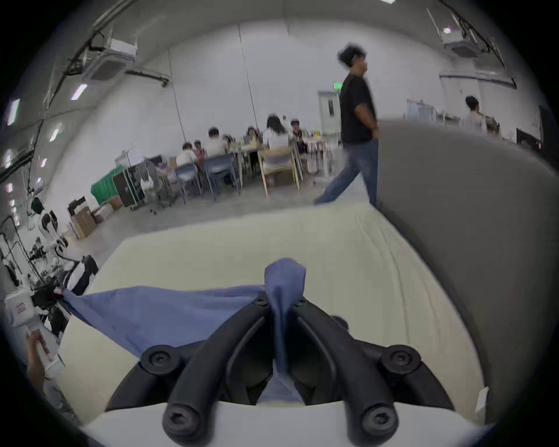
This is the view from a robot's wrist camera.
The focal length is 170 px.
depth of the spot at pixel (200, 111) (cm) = 420.6
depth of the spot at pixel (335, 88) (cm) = 393.3
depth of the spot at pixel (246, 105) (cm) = 424.6
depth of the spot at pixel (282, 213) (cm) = 96.6
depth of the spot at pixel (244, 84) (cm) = 385.0
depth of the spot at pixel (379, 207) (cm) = 82.4
